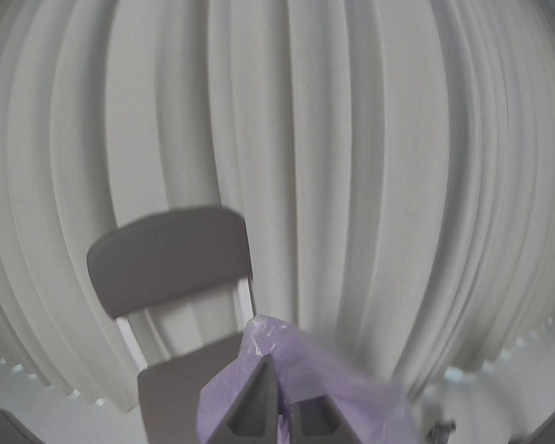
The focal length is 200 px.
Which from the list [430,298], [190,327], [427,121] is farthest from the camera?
[190,327]

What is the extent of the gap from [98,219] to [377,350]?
822mm

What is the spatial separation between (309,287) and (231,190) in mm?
306

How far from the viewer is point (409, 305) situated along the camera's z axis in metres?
0.416

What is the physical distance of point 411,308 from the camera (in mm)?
413

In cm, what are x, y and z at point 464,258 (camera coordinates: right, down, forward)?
(45.3, 7.4, 37.8)

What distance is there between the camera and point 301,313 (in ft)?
1.634

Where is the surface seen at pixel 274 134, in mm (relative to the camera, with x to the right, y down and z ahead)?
(-5, -175, 395)

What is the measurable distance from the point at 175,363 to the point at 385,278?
0.590m

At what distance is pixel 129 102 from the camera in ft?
1.244

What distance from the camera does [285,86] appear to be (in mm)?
389

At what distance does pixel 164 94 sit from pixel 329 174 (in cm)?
40.9

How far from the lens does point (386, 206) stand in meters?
0.434

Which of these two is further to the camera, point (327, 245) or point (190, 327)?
point (190, 327)

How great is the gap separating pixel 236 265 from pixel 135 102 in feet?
1.546

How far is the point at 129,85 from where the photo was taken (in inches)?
14.56

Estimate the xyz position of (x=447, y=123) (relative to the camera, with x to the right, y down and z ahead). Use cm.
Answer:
(33.3, -20.6, 31.5)

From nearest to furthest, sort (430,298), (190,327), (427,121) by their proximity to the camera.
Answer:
1. (427,121)
2. (430,298)
3. (190,327)

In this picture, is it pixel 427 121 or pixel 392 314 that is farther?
pixel 392 314

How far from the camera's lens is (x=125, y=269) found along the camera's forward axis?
1.209 ft

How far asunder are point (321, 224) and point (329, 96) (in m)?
0.241

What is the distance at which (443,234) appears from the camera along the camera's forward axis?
1.348ft

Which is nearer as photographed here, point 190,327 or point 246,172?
point 246,172
